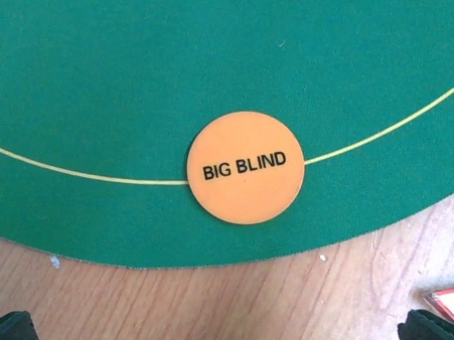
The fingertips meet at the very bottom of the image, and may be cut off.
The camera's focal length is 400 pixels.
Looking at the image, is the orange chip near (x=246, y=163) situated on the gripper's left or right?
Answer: right
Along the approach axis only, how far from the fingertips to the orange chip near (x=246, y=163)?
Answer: 8.3 centimeters
